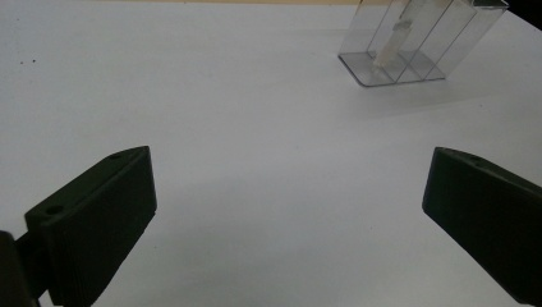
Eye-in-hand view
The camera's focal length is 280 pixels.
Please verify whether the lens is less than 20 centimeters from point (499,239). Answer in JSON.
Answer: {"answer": true}
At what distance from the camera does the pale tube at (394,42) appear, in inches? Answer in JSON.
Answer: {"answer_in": 10.4}
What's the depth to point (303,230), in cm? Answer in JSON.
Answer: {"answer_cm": 18.1}
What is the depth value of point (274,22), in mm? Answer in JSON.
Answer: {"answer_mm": 334}
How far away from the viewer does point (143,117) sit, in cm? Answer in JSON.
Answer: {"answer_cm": 21.2}
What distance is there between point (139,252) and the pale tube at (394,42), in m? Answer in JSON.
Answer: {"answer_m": 0.273}
